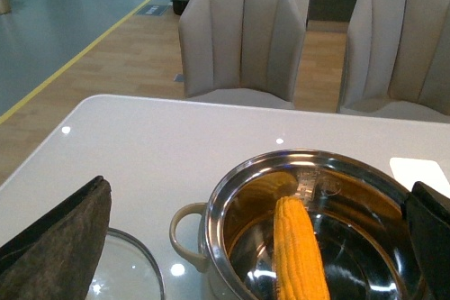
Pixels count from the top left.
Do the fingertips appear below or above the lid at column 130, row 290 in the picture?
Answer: In the picture, the fingertips are above the lid at column 130, row 290.
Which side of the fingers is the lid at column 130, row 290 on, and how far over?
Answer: I'd say 12.6 cm to the left.
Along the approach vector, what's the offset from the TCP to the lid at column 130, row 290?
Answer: Approx. 20.3 cm.
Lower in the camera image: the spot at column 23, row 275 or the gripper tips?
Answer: In the camera image, the spot at column 23, row 275 appears lower than the gripper tips.
